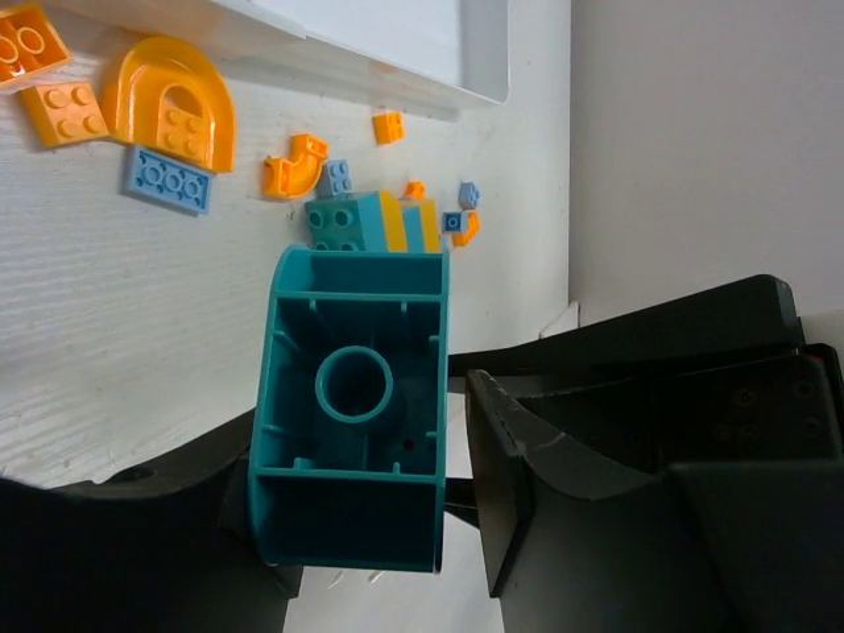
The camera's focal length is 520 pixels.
Panning which way, left or right, would bring the orange arch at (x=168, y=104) through the centre of the view before it exits? left
Which gripper side, left or right, should face away from the light blue brick at (x=162, y=178) for a sideways push, as the camera sees it? right
If the orange arch had to be moved to sit on the centre marker, should it go left or right? right
